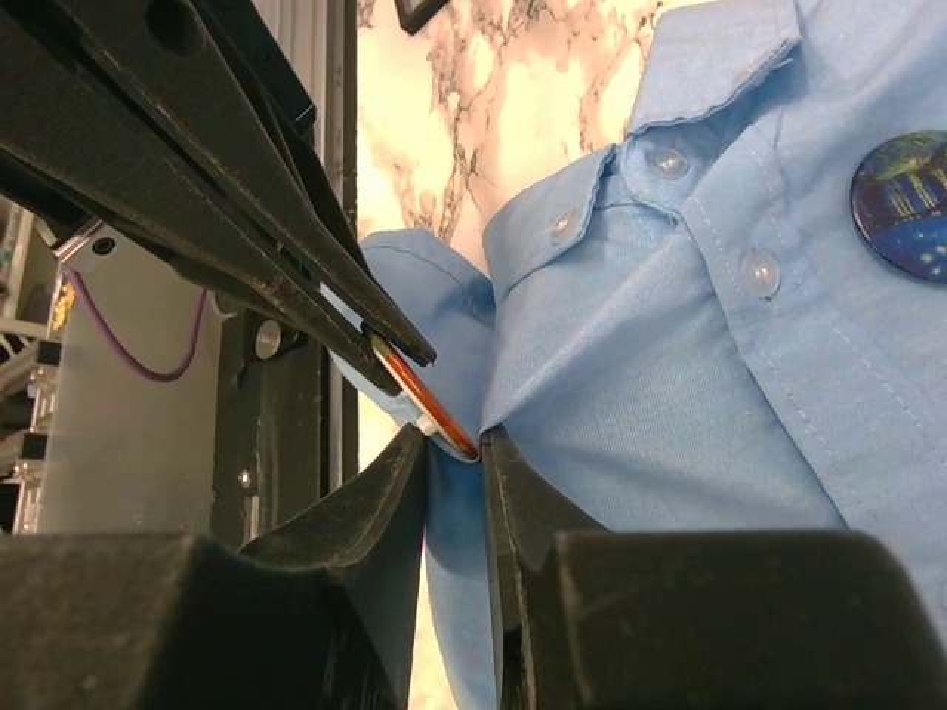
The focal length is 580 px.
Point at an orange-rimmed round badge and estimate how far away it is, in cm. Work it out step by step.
Location: (435, 420)
Endpoints: (373, 349), (468, 460)
Size in pixels = sqrt((468 - 373)^2 + (460 - 349)^2) = 146 px
True size: about 3.4 cm
Distance from the camera = focal length * true size / size in pixels = 580 * 3.4 / 146 = 13.5 cm
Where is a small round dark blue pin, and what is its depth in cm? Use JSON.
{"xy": [898, 184], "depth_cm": 16.6}
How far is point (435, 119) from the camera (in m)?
0.368
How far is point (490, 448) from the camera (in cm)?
12.6
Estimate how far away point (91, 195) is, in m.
0.103
